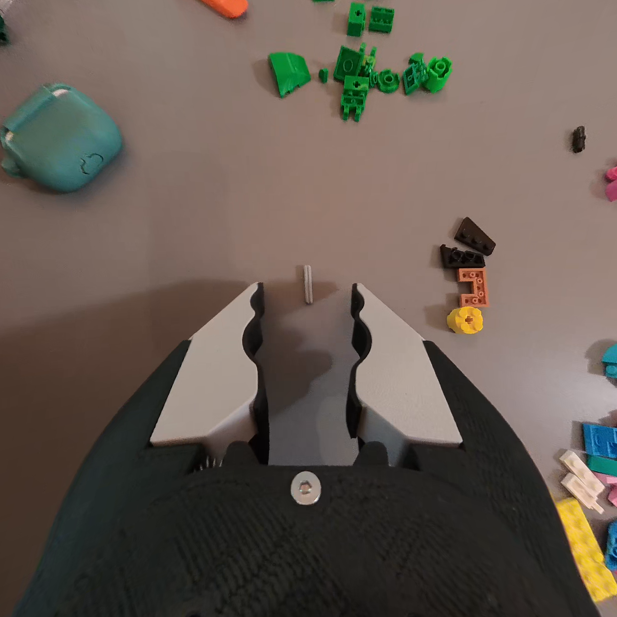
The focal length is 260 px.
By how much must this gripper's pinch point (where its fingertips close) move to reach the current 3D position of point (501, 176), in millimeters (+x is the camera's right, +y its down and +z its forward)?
(128, -74, 19)

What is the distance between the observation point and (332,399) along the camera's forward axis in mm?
154

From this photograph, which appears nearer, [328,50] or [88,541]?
[88,541]

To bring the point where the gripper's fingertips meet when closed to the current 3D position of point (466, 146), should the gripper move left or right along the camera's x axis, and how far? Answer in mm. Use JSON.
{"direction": "right", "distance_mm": 107}

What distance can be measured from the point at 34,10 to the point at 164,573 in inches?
13.24

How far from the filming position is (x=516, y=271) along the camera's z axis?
16.4cm

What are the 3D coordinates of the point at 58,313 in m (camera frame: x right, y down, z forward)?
(-0.152, 0.003, 0.158)

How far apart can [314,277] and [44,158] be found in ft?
0.54

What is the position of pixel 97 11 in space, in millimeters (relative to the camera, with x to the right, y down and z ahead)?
(-149, -211, 184)

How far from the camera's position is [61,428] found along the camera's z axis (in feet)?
0.49

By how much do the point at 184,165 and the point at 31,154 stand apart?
0.08 m

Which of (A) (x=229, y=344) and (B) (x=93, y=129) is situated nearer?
(A) (x=229, y=344)

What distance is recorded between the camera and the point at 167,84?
0.18m

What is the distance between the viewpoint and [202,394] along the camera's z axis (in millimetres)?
73

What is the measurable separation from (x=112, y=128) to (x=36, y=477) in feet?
0.68

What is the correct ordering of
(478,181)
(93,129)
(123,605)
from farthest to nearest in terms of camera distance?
(478,181) > (93,129) > (123,605)

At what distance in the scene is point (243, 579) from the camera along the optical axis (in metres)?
0.04

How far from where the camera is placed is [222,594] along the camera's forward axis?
0.04 metres

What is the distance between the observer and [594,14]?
18.8cm

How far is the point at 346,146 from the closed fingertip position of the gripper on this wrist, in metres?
0.10

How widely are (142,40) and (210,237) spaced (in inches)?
6.06

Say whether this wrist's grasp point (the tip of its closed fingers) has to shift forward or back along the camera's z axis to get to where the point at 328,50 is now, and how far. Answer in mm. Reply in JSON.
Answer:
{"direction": "forward", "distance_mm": 29}

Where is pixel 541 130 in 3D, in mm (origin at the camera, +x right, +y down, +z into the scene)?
(159, -121, 176)

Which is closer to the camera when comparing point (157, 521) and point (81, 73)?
point (157, 521)

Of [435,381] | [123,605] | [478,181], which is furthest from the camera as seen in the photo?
[478,181]

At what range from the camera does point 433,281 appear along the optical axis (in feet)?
0.54

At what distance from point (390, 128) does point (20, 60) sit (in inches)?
10.18
